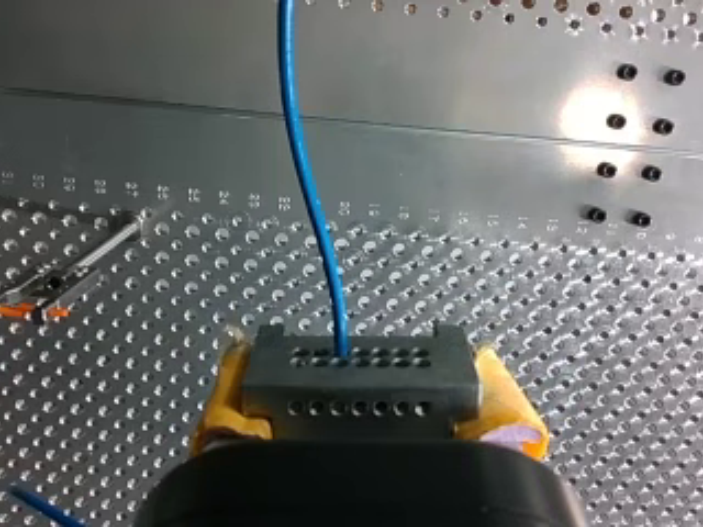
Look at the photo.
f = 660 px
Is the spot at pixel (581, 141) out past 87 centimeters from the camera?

No.

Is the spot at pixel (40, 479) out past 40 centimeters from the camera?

Yes.

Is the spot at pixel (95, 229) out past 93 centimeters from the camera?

No.

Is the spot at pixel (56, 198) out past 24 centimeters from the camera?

Yes.

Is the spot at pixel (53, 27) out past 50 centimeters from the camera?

No.

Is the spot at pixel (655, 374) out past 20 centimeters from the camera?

Yes.

